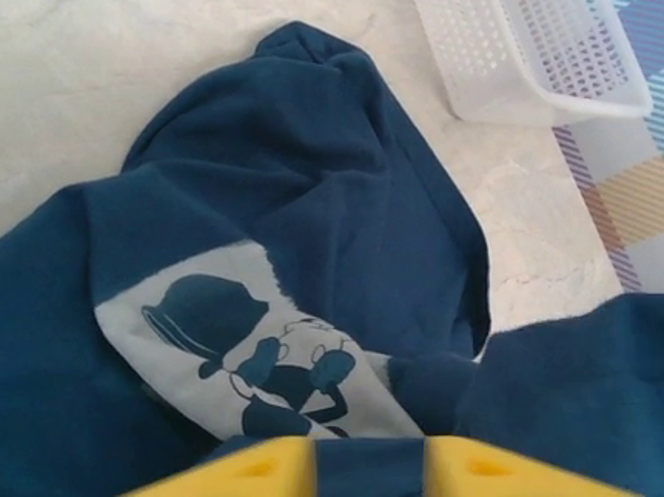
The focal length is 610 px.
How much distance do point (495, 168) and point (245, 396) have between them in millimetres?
402

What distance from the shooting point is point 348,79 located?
1.557 ft

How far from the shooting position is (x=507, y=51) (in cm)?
49.2

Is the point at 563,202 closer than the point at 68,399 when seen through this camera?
No

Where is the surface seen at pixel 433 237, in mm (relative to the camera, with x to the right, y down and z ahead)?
(84, -9, 493)

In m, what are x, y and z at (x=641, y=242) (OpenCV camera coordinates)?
(0.385, -0.008, 0.729)

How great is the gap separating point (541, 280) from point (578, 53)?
0.293 meters

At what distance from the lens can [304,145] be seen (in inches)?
16.59

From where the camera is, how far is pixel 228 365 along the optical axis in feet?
0.989

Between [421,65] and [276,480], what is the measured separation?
0.554 m

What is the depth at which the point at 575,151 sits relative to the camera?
0.763m

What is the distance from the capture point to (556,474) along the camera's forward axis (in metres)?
0.075

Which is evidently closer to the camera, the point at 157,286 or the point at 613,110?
the point at 157,286

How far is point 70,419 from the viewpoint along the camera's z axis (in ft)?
0.867

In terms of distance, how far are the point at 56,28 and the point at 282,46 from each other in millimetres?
157

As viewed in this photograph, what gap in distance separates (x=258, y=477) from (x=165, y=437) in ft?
0.755

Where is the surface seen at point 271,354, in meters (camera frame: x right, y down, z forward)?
(-0.030, 0.053, 0.306)

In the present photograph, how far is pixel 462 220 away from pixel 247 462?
0.448m

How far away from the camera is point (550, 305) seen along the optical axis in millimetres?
579

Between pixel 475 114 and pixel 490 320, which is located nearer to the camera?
pixel 490 320

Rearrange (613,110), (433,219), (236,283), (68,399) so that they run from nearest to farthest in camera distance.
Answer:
(68,399) → (236,283) → (433,219) → (613,110)

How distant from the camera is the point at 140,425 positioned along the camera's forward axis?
0.928ft

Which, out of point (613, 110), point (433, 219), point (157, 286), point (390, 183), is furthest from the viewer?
point (613, 110)
